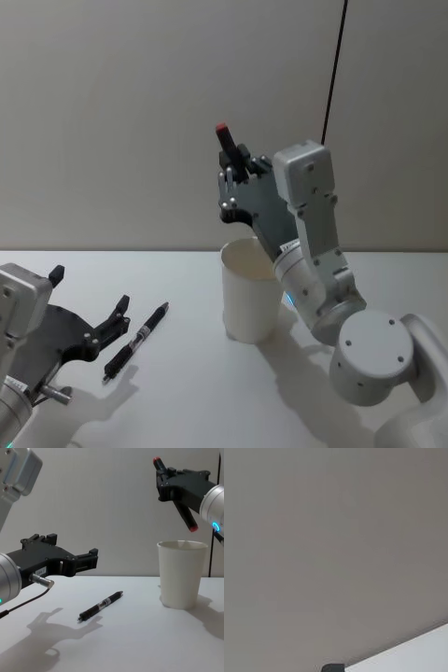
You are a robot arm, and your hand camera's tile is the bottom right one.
The camera sees the spot at [336, 569] at a depth of 39.7 centimetres.
The distance from the camera to the spot at [224, 514] comes out to 36.6 centimetres.
The camera sees the spot at [438, 639] at a depth of 41.3 centimetres.
In this image, the depth of the spot at [352, 619] is roughly 41.4 centimetres.
The depth of the spot at [326, 590] is 40.1 centimetres.
The segment joining the spot at [224, 514] and the spot at [352, 619] has a length of 14.0 centimetres.
The depth of the spot at [430, 635] is 42.4 centimetres.
The spot at [326, 590] and the spot at [430, 635] sit about 11.0 centimetres from each other.
